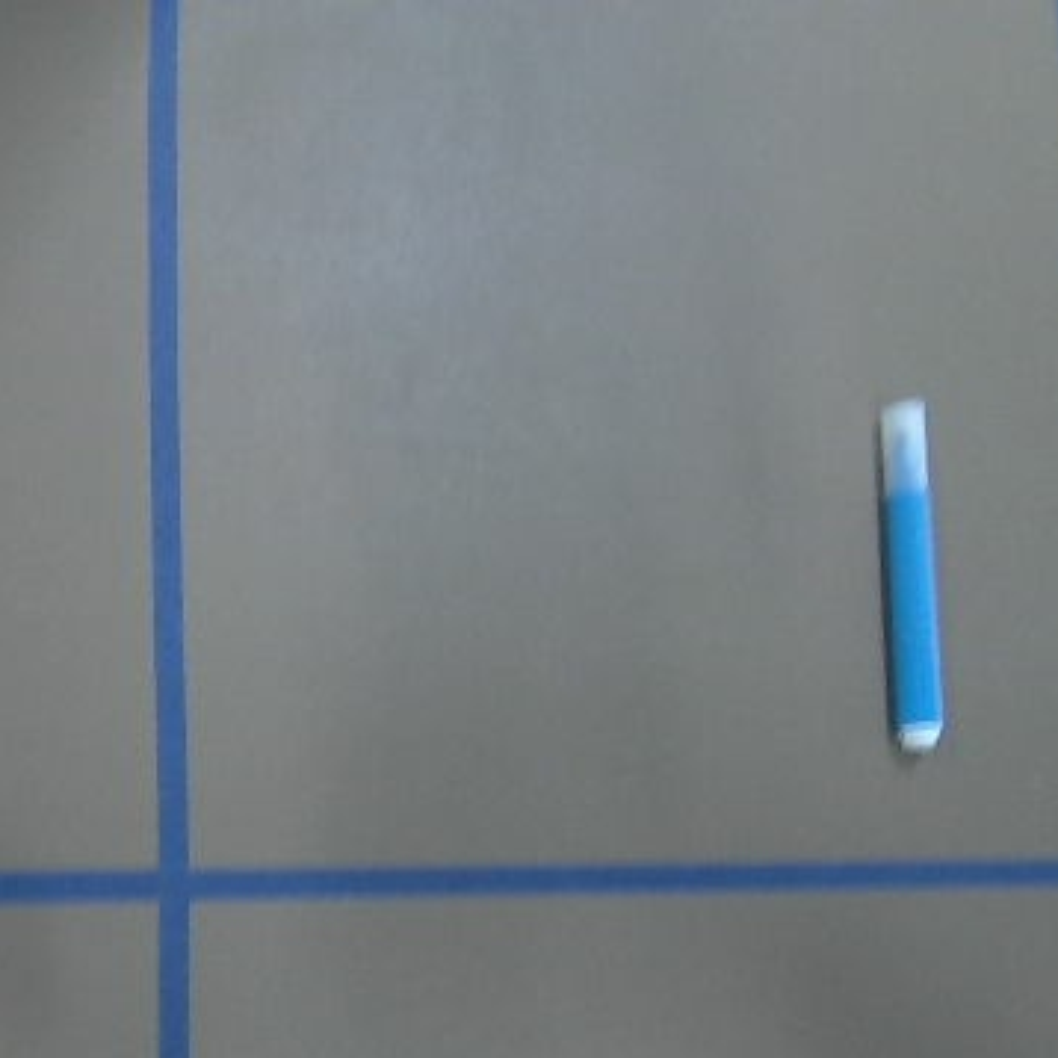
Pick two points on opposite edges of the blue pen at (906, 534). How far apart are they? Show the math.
True span ≈ 13.9 cm
Edge pixels: (899, 403), (920, 751)
Span in pixels = √((920 − 899)² + (751 − 403)²) = 349 px
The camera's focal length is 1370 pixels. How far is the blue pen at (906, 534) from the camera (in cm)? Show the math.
Distance = focal length × true span / span in pixels = 1370 × 13.9 / 349 = 54.6 cm
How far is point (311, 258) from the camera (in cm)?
50.1
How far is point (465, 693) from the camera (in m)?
0.484
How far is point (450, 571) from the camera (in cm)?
49.2
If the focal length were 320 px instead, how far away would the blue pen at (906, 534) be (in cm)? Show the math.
Distance = focal length × true span / span in pixels = 320 × 13.9 / 349 = 12.7 cm
